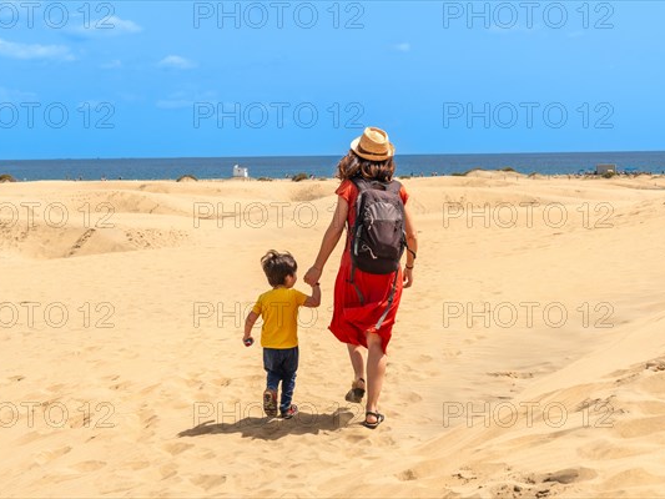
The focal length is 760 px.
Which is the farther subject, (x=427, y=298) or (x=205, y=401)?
(x=427, y=298)

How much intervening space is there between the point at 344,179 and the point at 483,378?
2626 mm

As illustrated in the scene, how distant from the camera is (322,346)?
850 centimetres

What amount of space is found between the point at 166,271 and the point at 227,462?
10.5 m

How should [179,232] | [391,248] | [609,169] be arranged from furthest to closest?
[609,169], [179,232], [391,248]

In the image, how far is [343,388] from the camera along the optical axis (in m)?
6.72

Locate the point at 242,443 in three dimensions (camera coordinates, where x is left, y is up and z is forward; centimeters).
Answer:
(62, -133, 523)

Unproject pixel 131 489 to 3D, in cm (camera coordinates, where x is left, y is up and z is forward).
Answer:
(122, -146, 461)

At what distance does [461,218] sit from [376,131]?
1704 centimetres

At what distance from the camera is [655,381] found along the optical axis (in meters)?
4.31

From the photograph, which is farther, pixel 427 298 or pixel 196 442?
pixel 427 298

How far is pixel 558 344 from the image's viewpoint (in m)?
7.82

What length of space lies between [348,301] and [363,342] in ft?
1.05

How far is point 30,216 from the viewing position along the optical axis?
2237 centimetres

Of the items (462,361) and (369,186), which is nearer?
(369,186)

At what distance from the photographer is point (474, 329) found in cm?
891

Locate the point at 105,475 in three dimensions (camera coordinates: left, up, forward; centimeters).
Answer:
(148, -147, 493)

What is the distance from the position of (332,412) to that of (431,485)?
2113 mm

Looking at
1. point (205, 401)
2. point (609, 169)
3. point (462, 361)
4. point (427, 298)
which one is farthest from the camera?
point (609, 169)

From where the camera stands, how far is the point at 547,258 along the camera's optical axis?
44.6 ft

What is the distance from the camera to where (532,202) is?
28.2 meters

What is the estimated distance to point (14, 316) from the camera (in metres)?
11.1

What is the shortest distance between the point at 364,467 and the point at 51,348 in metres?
5.66
